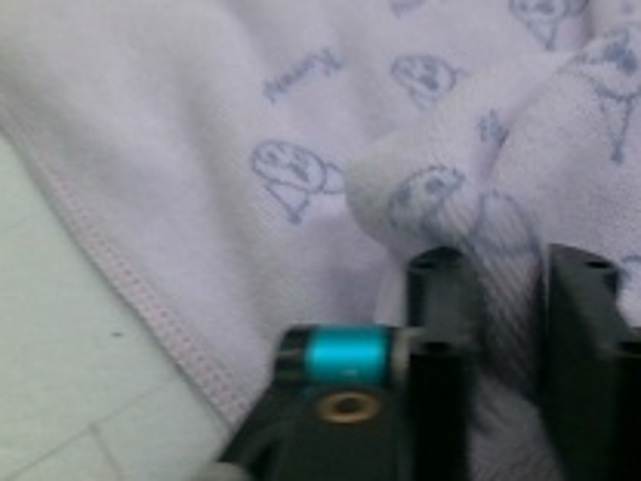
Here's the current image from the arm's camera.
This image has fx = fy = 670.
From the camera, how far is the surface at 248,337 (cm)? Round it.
15 centimetres
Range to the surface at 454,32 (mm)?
203 millimetres
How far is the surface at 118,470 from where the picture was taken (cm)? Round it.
14 centimetres
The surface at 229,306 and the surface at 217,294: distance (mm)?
4 millimetres
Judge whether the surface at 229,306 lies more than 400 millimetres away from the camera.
No
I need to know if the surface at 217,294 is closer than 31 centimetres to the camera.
Yes
